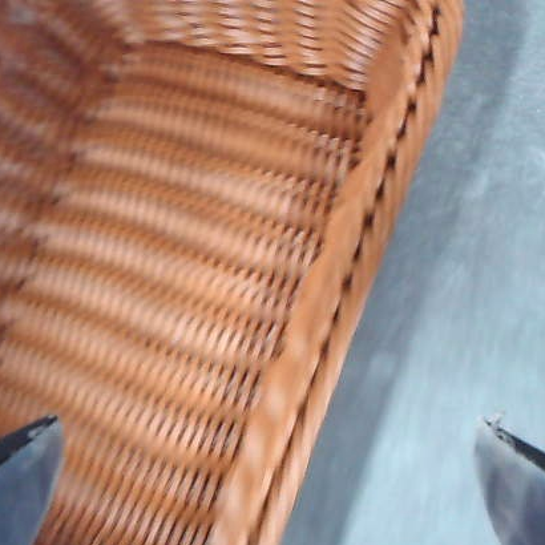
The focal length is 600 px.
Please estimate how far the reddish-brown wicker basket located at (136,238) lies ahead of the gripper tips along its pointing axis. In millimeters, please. About 151 millimeters.
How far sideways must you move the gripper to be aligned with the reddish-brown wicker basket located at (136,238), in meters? Left: 0.065 meters.
